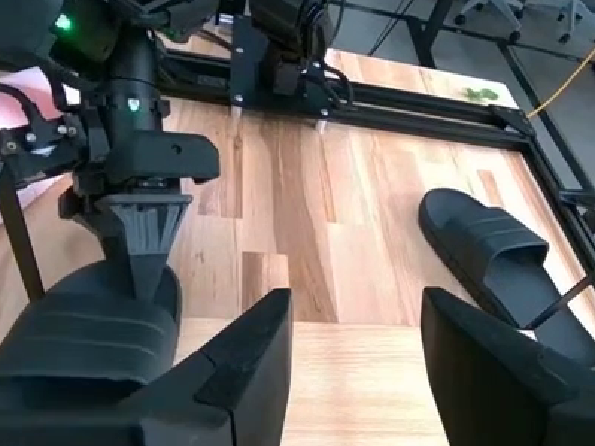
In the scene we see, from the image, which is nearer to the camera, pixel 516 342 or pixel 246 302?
pixel 516 342

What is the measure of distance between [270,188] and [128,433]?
19.39 inches

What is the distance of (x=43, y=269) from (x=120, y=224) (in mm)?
148

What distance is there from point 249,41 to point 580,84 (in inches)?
121.41

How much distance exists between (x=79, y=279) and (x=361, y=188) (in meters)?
0.335

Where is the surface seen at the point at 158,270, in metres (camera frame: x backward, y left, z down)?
(-0.310, 0.087, 0.030)

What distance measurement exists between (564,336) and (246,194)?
1.137 feet

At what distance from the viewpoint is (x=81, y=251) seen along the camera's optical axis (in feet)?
1.384

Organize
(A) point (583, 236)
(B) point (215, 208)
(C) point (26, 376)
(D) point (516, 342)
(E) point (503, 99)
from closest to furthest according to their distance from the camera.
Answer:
(D) point (516, 342), (C) point (26, 376), (B) point (215, 208), (A) point (583, 236), (E) point (503, 99)

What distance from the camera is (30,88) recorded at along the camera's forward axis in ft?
1.466

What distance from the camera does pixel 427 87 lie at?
0.737 metres

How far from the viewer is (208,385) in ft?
0.209

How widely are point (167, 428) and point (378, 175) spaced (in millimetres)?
561

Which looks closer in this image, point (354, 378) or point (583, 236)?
point (354, 378)

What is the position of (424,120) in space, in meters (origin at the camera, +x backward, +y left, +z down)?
(-0.665, -0.176, -0.143)

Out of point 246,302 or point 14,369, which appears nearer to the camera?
point 14,369

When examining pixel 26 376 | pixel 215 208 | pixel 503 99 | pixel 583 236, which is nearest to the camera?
pixel 26 376

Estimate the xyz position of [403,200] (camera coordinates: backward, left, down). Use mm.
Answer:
(-564, -125, -26)

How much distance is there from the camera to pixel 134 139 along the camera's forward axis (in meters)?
0.280

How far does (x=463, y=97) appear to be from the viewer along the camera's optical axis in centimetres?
74.2

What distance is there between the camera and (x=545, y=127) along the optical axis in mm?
2541

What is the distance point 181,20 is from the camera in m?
0.316

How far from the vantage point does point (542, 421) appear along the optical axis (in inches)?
2.34
